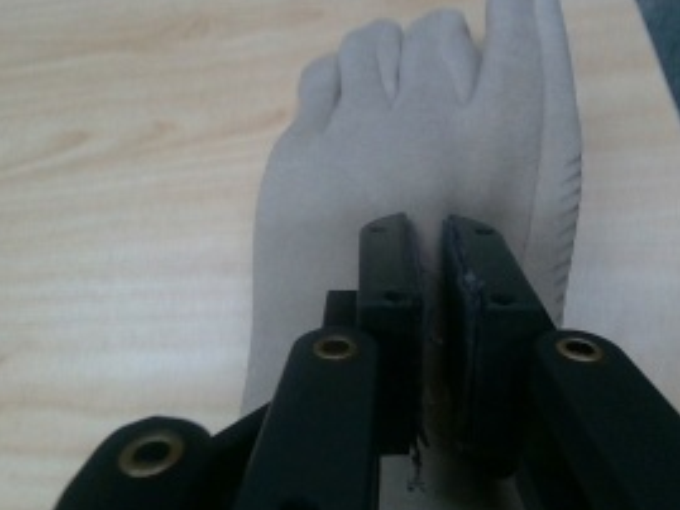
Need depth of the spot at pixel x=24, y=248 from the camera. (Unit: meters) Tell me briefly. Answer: Looks like 0.206 meters.
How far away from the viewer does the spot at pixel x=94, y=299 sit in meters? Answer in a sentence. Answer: The spot at pixel x=94, y=299 sits about 0.189 meters away.
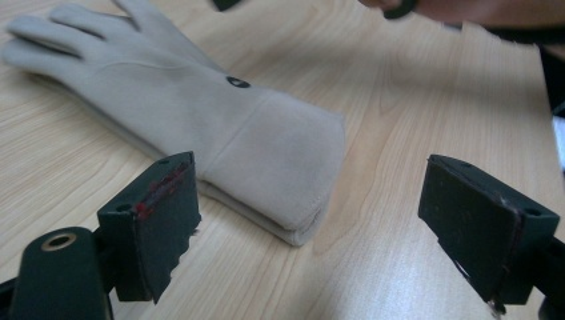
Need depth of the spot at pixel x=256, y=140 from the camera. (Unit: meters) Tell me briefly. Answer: Looks like 0.161 meters.
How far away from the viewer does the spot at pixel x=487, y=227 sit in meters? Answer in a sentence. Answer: The spot at pixel x=487, y=227 sits about 0.072 meters away.
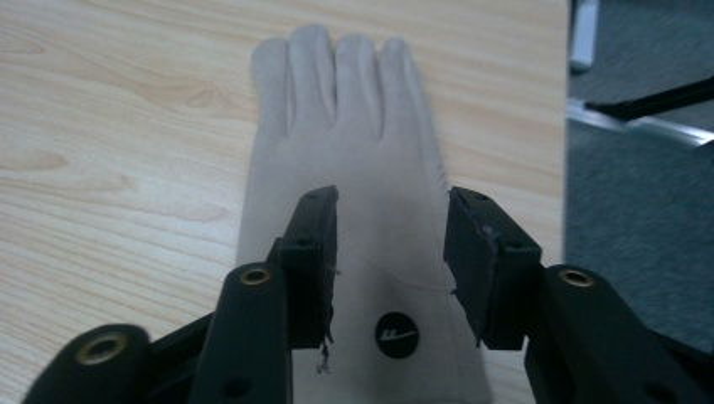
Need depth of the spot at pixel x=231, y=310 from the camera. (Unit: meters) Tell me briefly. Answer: Looks like 0.062 meters.
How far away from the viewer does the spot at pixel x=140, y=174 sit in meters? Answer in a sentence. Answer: The spot at pixel x=140, y=174 sits about 0.166 meters away.
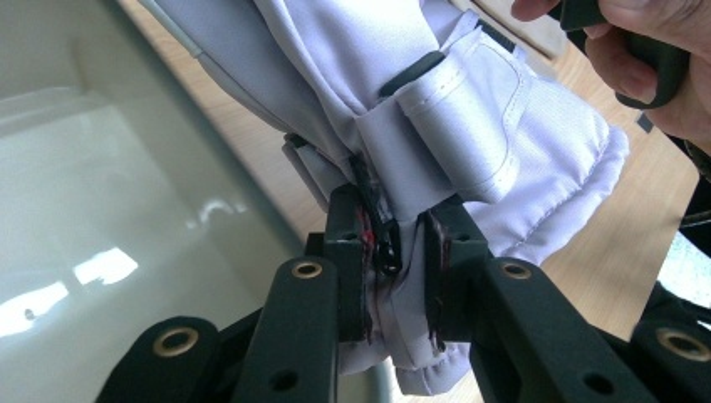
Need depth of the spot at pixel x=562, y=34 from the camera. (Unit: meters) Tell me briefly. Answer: Looks like 0.480 meters.
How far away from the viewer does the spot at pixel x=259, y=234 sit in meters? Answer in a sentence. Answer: The spot at pixel x=259, y=234 sits about 0.230 meters away.
